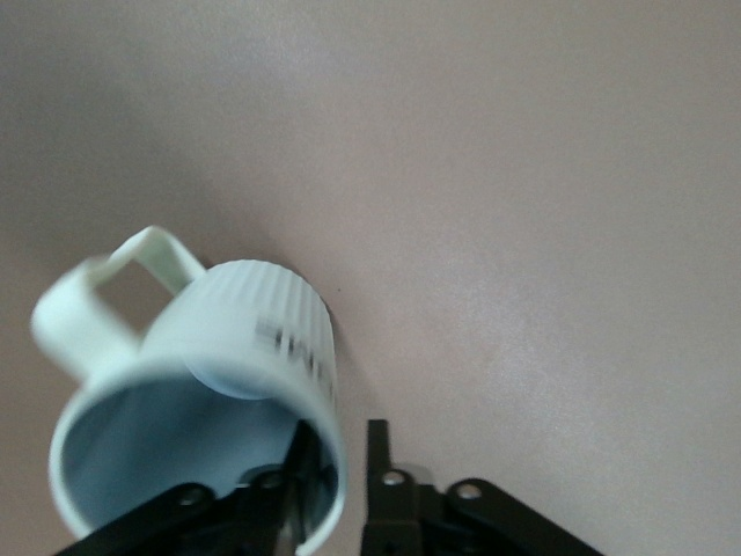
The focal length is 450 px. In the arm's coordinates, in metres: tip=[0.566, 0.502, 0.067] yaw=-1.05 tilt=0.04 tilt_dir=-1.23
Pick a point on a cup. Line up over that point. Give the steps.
Cup: at (196, 394)
Where the gripper would land: (343, 442)
Error right in the picture ~ -0.065 m
Error up in the picture ~ 0.005 m
Picture right, in the arm's axes = (cos(yaw), sin(yaw)) = (cos(-1.05), sin(-1.05)) = (0.498, -0.867)
Picture up, in the arm's axes = (-sin(yaw), cos(yaw)) = (0.867, 0.498)
Move = error right * picture right + error up * picture up = -0.065 * (0.498, -0.867) + 0.005 * (0.867, 0.498) = (-0.028, 0.059) m
Goal = tip + move = (0.566, 0.502) + (-0.028, 0.059) = (0.538, 0.561) m
Distance to move = sqrt((-0.028)**2 + 0.059**2) = 0.065 m
Already lined up (within 0.02 m)? 0.065 >= 0.02, so no
